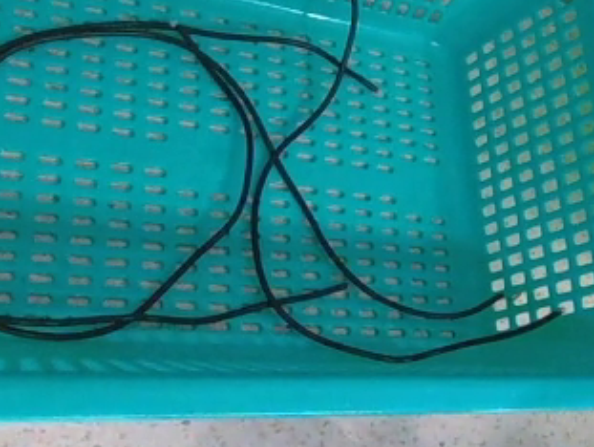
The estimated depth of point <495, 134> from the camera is 403 millimetres.
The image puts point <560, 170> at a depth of 361 millimetres.
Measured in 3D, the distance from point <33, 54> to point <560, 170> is 255 millimetres.
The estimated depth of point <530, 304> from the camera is 362 millimetres.
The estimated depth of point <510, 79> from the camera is 400 millimetres.
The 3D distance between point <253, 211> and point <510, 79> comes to 160 millimetres.
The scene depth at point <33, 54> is 356 millimetres.
